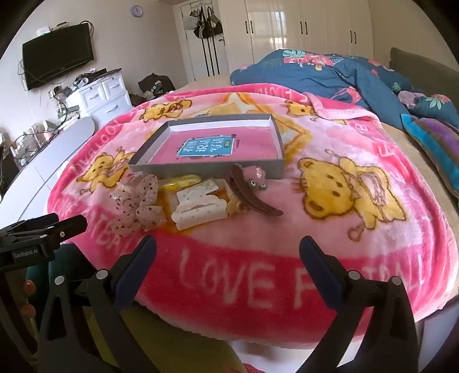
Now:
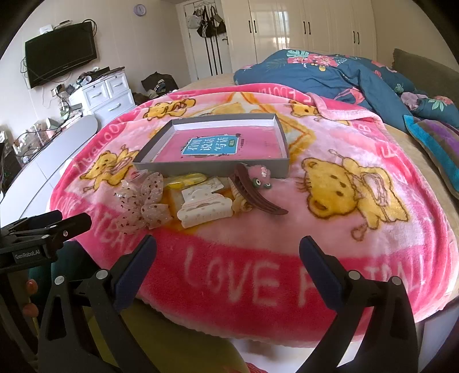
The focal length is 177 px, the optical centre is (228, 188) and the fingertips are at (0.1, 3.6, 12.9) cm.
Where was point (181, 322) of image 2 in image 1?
[177, 324]
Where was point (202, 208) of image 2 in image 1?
[196, 210]
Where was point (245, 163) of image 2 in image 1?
[240, 164]
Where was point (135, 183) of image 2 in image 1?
[130, 185]
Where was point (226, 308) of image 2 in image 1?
[221, 310]
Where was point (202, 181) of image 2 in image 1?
[197, 182]
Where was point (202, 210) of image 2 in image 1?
[196, 211]
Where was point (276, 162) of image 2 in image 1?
[271, 162]
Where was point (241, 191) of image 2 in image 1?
[236, 192]
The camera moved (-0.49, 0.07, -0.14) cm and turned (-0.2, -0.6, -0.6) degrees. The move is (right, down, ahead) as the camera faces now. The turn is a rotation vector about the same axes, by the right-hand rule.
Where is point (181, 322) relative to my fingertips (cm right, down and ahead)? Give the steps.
Same point in image 1: (177, 324)
Lens distortion: too large to triangulate
Depth ≈ 16.9 cm
Right of the camera ≈ -5.9 cm
Down from the camera ≈ 16.9 cm
From the fingertips = (right, down, depth) − fingertips = (-5.9, 16.9, 16.9) − (0.1, 3.6, 12.9) = (-6.0, 13.3, 4.0) cm
Would the fingertips close on that exact spot? no
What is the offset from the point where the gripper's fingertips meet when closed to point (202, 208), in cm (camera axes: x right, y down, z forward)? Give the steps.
Same point in image 1: (196, 210)
Lens distortion: small
Corrected for the turn = (196, 210) rotated by (0.2, 0.6, 0.6) degrees = (198, 209)
Parallax in x = 198 − 202 = -4 px, too small to triangulate
Depth ≈ 23.4 cm
Right of the camera = (x − centre x) × depth ÷ focal length = (202 − 228) × 23.4 ÷ 177 = -3.4 cm
Down from the camera = (y − centre y) × depth ÷ focal length = (208 − 188) × 23.4 ÷ 177 = 2.6 cm
From the fingertips = (right, down, depth) − fingertips = (-3.4, 2.6, 23.4) − (0.1, 3.6, 12.9) = (-3.5, -1.0, 10.5) cm
Would the fingertips close on that exact spot? no
